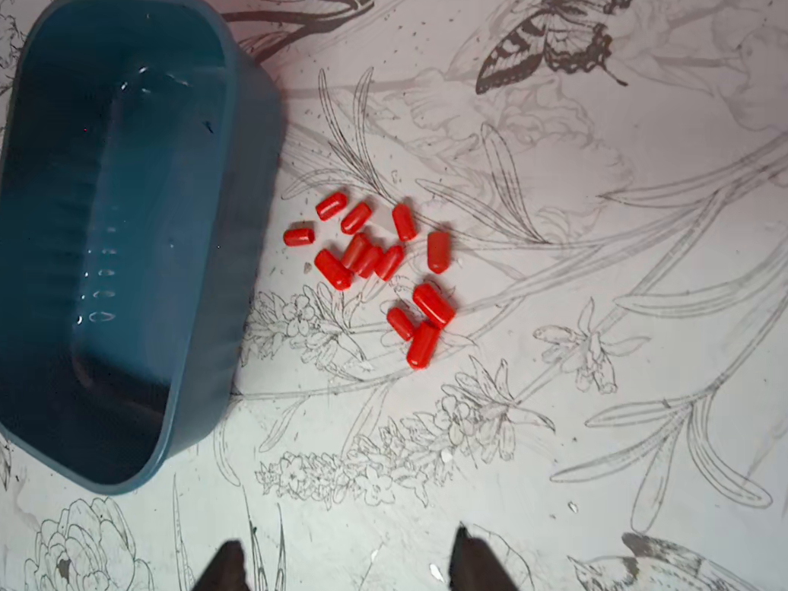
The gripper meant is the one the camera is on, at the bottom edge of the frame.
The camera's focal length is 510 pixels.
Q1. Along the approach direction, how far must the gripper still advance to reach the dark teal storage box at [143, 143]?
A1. 28.8 centimetres.

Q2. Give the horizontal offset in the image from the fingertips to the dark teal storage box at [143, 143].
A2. Left: 14.4 centimetres.

